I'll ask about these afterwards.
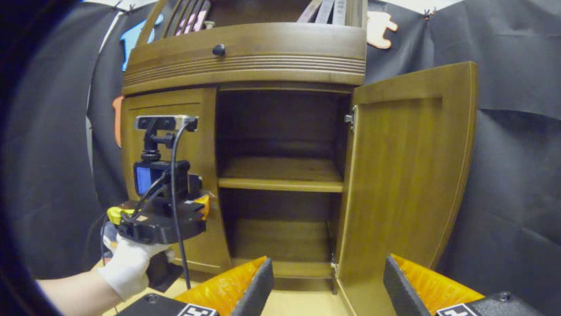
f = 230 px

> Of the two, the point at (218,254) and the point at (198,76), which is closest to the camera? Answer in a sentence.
Between the point at (218,254) and the point at (198,76), the one more in the foreground is the point at (198,76).
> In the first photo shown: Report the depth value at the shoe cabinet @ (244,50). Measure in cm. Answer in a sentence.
From where the picture was taken, the shoe cabinet @ (244,50) is about 38.4cm away.
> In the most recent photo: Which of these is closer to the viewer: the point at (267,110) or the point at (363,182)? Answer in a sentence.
The point at (267,110) and the point at (363,182) differ in depth, and the closer of them is the point at (363,182).
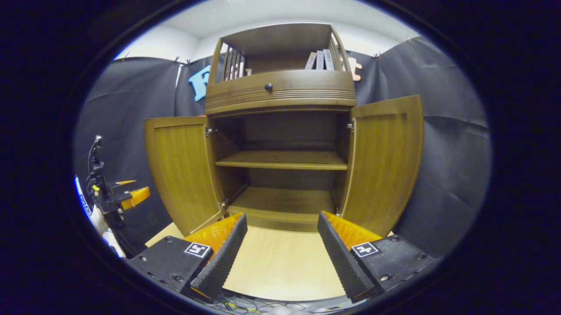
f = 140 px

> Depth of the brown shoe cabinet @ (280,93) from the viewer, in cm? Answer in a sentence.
The camera is separated from the brown shoe cabinet @ (280,93) by 41.1cm.
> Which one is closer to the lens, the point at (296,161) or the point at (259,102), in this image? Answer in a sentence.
Of the point at (259,102) and the point at (296,161), the one nearer the lens is the point at (259,102).
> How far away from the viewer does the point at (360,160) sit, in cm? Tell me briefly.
The point at (360,160) sits 37.8cm from the camera.
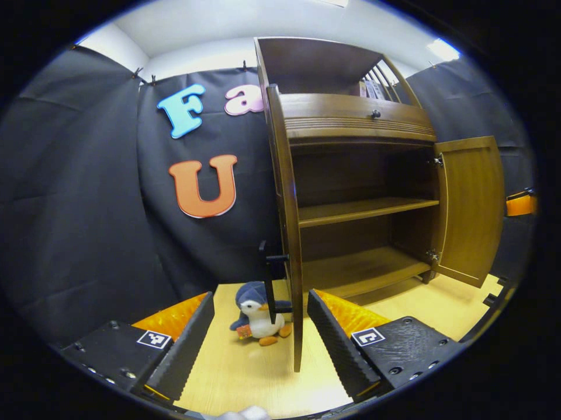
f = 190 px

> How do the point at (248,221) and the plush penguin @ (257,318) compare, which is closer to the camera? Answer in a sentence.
Of the point at (248,221) and the plush penguin @ (257,318), the one in front from the camera's view is the plush penguin @ (257,318).
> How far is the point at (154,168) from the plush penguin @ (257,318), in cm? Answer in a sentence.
The Euclidean distance from the point at (154,168) to the plush penguin @ (257,318) measures 80.0cm.
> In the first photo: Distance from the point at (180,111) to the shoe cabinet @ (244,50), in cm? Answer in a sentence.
The vector from the shoe cabinet @ (244,50) to the point at (180,111) has a length of 18.8cm.
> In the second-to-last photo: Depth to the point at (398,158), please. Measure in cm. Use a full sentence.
The camera's distance to the point at (398,158) comes out to 19.6cm.
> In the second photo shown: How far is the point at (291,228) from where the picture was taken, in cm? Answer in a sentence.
Relative to the camera, the point at (291,228) sits at a depth of 61.0cm.
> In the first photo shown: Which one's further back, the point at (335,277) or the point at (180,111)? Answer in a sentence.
From the camera's viewpoint, the farther of the point at (335,277) and the point at (180,111) is the point at (335,277).
